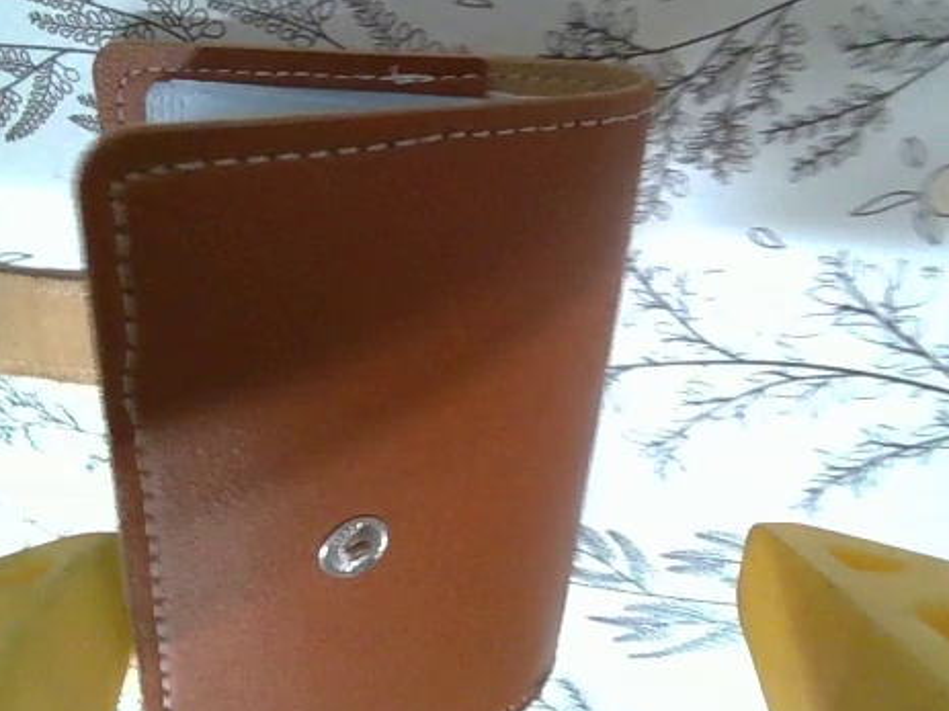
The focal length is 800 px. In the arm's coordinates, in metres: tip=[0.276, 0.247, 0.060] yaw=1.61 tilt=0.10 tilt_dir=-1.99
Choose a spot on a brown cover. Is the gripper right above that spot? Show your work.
Brown cover: at (365, 345)
Going straight down, the gripper lands at: (443, 537)
Gap right in the image: about -0.008 m
Gap up in the image: about 0.028 m
Image right, in the arm's axes = (cos(yaw), sin(yaw)) = (cos(1.61), sin(1.61)) = (-0.039, 0.999)
Image up, in the arm's axes = (-sin(yaw), cos(yaw)) = (-0.999, -0.039)
Move = gap right * image right + gap up * image up = -0.008 * (-0.039, 0.999) + 0.028 * (-0.999, -0.039) = (-0.028, -0.009) m
Target = tip + move = (0.276, 0.247) + (-0.028, -0.009) = (0.248, 0.238) m
Length of the move = sqrt((-0.028)^2 + (-0.009)^2) = 0.029 m
Lined up (within 0.02 m)? 0.029 >= 0.02, so no
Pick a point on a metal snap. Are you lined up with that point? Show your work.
Metal snap: at (353, 544)
Going straight down, the gripper lands at: (443, 537)
Gap right in the image: about -0.010 m
Gap up in the image: about 0.003 m
Image right, in the arm's axes = (cos(yaw), sin(yaw)) = (cos(1.61), sin(1.61)) = (-0.039, 0.999)
Image up, in the arm's axes = (-sin(yaw), cos(yaw)) = (-0.999, -0.039)
Move = gap right * image right + gap up * image up = -0.010 * (-0.039, 0.999) + 0.003 * (-0.999, -0.039) = (-0.003, -0.010) m
Target = tip + move = (0.276, 0.247) + (-0.003, -0.010) = (0.273, 0.237) m
Length of the move = sqrt((-0.003)^2 + (-0.010)^2) = 0.010 m
Lined up (within 0.02 m)? 0.010 < 0.02, so yes
